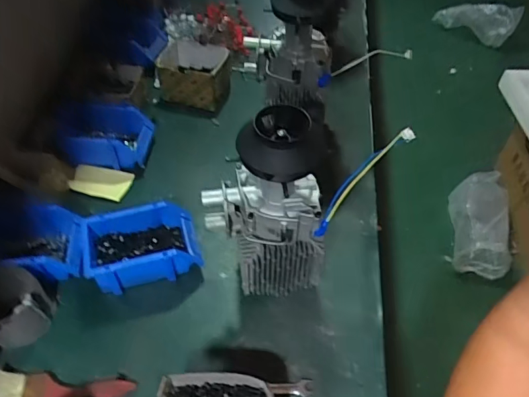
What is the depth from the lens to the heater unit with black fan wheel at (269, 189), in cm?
65.6
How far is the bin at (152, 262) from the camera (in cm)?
79.1
